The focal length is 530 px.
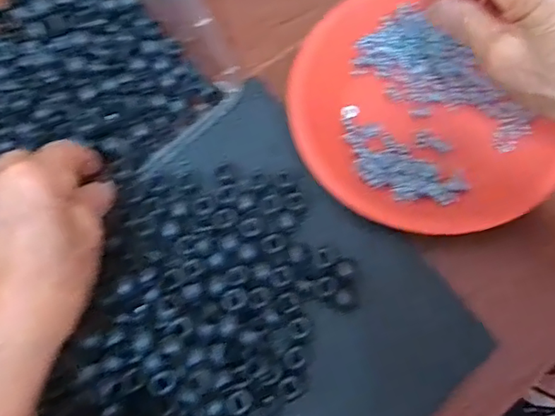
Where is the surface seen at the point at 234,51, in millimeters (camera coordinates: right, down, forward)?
(-32, -123, 418)

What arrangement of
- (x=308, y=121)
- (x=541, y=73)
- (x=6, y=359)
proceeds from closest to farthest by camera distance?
(x=541, y=73), (x=6, y=359), (x=308, y=121)

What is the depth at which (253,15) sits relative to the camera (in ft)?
1.41

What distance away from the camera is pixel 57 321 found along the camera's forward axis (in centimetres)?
27.5

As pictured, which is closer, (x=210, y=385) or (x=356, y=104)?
(x=210, y=385)

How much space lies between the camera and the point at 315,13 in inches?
16.63

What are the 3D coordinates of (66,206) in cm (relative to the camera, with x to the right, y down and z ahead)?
(-10.4, -0.2, 29.1)

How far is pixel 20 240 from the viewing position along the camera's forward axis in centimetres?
27.6

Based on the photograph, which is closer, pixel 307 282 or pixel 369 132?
pixel 307 282

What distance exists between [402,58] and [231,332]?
22.6 cm

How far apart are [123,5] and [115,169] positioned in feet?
0.38

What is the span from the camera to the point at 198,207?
359 millimetres

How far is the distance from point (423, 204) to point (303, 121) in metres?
0.10

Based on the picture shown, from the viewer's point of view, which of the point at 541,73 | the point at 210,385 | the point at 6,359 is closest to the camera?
the point at 541,73

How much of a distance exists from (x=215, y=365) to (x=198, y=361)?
12mm

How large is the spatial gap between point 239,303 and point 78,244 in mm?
92

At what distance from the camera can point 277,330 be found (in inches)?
12.85

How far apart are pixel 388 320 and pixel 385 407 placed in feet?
0.17

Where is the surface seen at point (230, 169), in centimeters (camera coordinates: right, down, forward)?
(-3.0, -2.7, 36.9)

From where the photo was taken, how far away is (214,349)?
0.32 metres

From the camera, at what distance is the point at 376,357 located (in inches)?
13.22

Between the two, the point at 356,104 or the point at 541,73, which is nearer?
the point at 541,73

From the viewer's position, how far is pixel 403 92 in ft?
1.25
